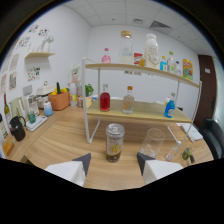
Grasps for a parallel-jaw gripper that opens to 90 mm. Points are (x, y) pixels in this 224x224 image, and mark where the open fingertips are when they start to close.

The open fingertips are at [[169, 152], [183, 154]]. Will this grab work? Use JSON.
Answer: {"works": false, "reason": "misses"}

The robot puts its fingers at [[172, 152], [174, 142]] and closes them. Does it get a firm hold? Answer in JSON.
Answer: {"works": false, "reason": "blocked"}

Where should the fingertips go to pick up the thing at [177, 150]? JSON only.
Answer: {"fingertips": [[170, 147], [181, 149]]}

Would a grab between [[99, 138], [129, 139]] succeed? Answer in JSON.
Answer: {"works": true}

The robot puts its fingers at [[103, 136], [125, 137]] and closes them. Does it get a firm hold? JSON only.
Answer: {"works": true}

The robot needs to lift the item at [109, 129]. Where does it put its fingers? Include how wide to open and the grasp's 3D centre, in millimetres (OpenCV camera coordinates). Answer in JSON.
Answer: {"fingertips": [[102, 135], [126, 137]], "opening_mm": 73, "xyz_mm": [8, 72, 257]}

